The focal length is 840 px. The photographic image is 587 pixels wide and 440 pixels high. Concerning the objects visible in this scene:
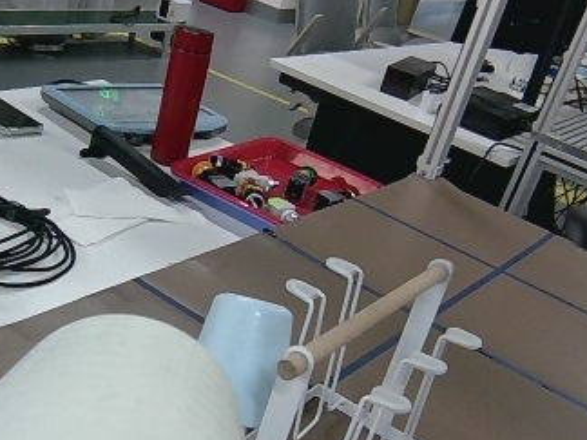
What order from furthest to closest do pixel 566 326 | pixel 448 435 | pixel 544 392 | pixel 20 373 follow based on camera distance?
pixel 566 326
pixel 544 392
pixel 448 435
pixel 20 373

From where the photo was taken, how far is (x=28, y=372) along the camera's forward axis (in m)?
0.157

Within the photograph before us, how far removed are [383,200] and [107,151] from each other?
1.418 ft

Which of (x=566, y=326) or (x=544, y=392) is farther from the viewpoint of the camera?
(x=566, y=326)

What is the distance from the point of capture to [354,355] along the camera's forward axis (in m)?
0.848

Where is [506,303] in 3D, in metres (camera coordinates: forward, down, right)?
(1.069, 0.105, 0.264)

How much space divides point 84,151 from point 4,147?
0.410 ft

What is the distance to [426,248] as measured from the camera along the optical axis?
3.770 ft

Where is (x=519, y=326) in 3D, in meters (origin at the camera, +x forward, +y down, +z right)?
(1.015, 0.128, 0.266)

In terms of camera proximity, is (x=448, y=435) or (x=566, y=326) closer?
(x=448, y=435)

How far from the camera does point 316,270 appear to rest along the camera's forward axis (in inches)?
39.43

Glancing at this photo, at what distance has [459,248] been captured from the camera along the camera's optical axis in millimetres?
1182

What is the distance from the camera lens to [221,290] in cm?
89.6

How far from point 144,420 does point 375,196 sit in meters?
1.153

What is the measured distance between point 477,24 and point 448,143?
203 mm

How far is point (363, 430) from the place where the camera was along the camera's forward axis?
739 millimetres

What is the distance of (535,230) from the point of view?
4.373ft

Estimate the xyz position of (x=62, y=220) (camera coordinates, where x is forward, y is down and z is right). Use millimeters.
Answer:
(1099, -1, -307)

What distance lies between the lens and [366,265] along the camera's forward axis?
105.7 cm

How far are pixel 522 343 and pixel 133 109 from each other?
0.814 meters

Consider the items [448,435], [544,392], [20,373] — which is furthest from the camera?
[544,392]

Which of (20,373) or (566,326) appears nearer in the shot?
(20,373)

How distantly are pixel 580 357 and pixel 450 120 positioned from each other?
0.451 m
